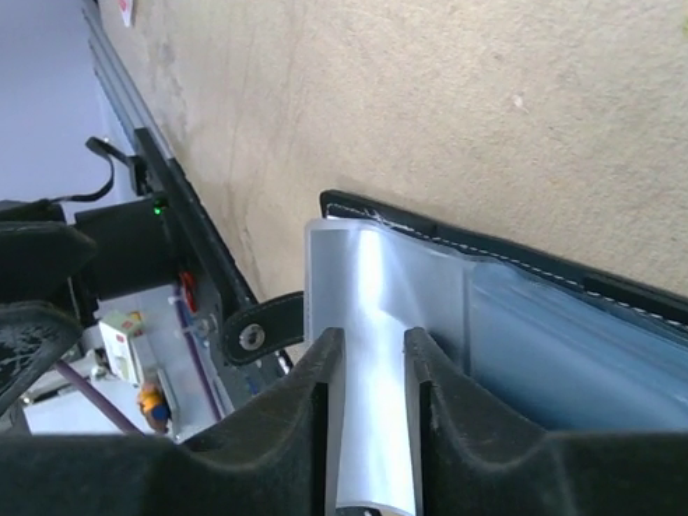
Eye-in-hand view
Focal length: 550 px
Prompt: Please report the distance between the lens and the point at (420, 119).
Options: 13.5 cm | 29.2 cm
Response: 13.5 cm

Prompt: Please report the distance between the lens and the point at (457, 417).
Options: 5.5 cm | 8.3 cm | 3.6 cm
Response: 8.3 cm

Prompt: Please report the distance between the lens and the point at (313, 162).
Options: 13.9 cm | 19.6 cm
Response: 19.6 cm

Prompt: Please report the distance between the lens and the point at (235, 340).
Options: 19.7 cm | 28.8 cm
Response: 19.7 cm

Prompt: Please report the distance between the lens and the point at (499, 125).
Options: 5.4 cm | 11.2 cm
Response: 11.2 cm

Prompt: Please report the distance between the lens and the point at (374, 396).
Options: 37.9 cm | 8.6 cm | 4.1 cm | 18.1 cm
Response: 18.1 cm

